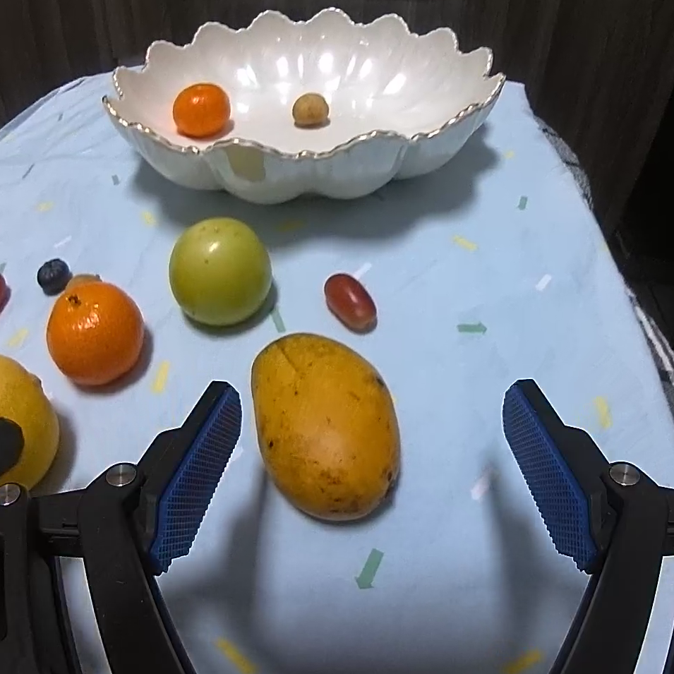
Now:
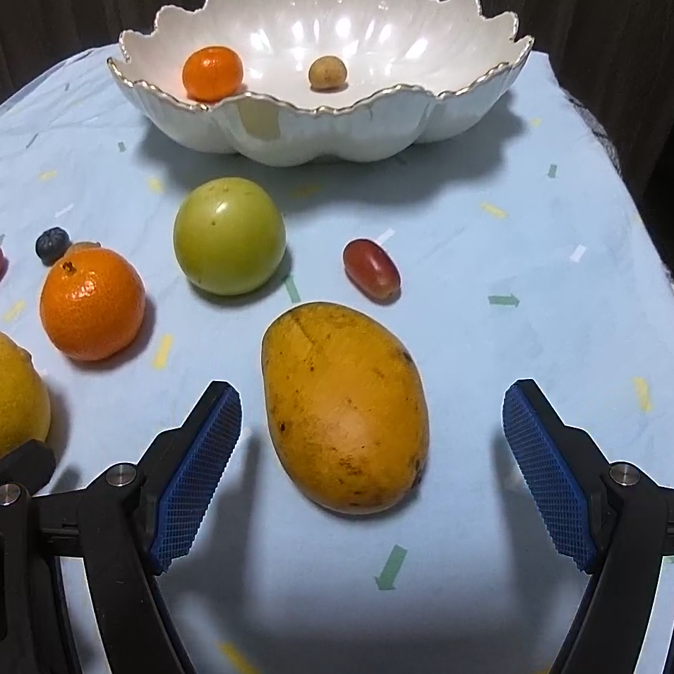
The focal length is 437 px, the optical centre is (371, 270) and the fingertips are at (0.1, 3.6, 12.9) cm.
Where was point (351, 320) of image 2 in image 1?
[331, 349]
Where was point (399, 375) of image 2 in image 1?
[373, 397]
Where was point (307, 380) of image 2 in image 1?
[291, 403]
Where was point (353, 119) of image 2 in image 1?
[332, 162]
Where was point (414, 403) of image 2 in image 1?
[386, 422]
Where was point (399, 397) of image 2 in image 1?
[373, 417]
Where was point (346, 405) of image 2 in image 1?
[326, 424]
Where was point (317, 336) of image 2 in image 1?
[300, 363]
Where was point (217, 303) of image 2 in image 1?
[210, 333]
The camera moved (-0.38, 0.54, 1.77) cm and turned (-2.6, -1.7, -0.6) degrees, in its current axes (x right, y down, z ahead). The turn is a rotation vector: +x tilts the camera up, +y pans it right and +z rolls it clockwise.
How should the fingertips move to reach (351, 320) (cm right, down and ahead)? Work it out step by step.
Match in image 1: (331, 349)
Lens distortion: small
With the camera's turn undone = (331, 349) rotated by (2.6, 1.7, 0.6) degrees = (344, 328)
Parallax in y = 328 − 320 = 8 px, too small to triangulate
Depth ≈ 14.0 cm
Right of the camera = (x − centre x) × depth ÷ focal length = (351 − 371) × 14.0 ÷ 437 = -0.6 cm
Down from the camera = (y − centre y) × depth ÷ focal length = (320 − 270) × 14.0 ÷ 437 = 1.6 cm
From the fingertips = (right, down, depth) − fingertips = (-0.6, 1.6, 14.0) − (0.1, 3.6, 12.9) = (-0.7, -2.0, 1.1) cm
Between the fingers? no
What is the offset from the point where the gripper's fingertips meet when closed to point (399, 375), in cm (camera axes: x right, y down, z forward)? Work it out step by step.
Match in image 1: (373, 397)
Lens distortion: too large to triangulate
Depth ≈ 12.4 cm
Right of the camera = (x − centre x) × depth ÷ focal length = (399 − 371) × 12.4 ÷ 437 = 0.8 cm
Down from the camera = (y − centre y) × depth ÷ focal length = (375 − 270) × 12.4 ÷ 437 = 3.0 cm
From the fingertips = (right, down, depth) − fingertips = (0.8, 3.0, 12.4) − (0.1, 3.6, 12.9) = (0.7, -0.6, -0.5) cm
Between the fingers? yes
